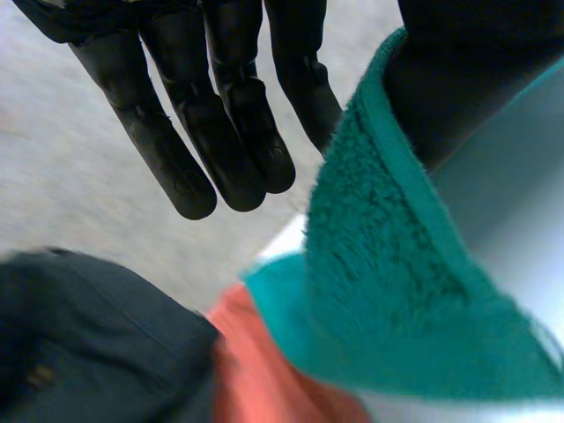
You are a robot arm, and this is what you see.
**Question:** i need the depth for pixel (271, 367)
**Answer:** 27.9 cm

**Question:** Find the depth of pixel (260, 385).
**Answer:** 26.7 cm

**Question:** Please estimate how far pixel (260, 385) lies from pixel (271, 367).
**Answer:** 1.7 cm

